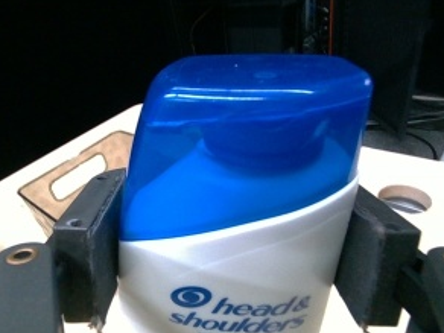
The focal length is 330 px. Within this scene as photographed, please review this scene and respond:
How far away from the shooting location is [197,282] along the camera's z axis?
0.072 m

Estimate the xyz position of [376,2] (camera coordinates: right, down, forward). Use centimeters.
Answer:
(62.5, -67.0, 141.6)

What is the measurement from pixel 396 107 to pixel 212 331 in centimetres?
154.4

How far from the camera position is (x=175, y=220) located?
0.069 metres

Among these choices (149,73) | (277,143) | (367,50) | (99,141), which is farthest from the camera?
(367,50)

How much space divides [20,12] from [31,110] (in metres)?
0.292

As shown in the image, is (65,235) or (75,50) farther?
(75,50)

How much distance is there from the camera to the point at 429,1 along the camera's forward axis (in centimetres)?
114.6

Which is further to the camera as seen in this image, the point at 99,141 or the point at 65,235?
the point at 99,141

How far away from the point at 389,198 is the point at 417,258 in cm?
34.6

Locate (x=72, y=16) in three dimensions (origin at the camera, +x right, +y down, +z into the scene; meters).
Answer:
(-0.496, -0.501, 1.047)

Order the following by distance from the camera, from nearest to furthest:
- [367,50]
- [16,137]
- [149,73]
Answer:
[16,137] < [149,73] < [367,50]

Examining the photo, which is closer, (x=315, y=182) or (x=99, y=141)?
(x=315, y=182)

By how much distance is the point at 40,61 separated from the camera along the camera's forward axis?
39.46 inches

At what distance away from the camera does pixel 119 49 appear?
1220 millimetres

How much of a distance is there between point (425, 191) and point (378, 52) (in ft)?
4.223

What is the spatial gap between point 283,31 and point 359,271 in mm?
1409

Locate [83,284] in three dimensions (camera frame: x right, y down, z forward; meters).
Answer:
(-0.030, 0.025, 0.068)

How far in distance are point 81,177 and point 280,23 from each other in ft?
3.528

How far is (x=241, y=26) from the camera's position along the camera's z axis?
136.2 cm

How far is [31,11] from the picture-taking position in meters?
0.945

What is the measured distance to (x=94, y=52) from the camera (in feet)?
3.751

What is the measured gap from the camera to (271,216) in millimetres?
68
